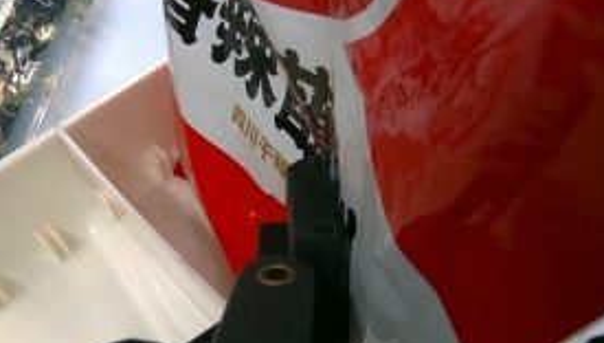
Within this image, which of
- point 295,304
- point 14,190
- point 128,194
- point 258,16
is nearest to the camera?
point 295,304

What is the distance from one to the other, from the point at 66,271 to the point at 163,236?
1.46 inches

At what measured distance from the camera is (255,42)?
9.3 cm

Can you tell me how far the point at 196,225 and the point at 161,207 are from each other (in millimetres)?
17

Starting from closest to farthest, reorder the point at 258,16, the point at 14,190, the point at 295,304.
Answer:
the point at 295,304
the point at 258,16
the point at 14,190

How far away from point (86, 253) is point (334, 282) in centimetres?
13.5

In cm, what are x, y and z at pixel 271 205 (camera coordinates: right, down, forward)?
(-0.7, 0.8, 10.7)

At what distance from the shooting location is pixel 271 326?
0.206 ft

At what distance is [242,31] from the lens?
0.313 ft

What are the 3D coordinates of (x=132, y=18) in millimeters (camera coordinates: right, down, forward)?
(-93, -84, 259)

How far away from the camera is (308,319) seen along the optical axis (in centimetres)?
6.4

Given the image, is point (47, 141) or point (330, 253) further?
point (47, 141)

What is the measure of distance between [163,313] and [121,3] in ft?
0.593

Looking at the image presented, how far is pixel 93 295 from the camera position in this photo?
0.567 feet

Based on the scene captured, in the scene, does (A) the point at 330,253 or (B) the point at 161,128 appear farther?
(B) the point at 161,128

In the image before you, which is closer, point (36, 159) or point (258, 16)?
point (258, 16)

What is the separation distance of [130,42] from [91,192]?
106 mm

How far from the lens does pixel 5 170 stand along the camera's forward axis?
0.144m

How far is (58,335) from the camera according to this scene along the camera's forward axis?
0.164 m

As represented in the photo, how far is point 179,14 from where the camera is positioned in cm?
10.9

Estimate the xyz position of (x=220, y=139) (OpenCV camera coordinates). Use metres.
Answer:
(-0.020, -0.008, 0.115)

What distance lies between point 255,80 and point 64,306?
125mm

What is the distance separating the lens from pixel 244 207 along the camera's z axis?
11.7 cm
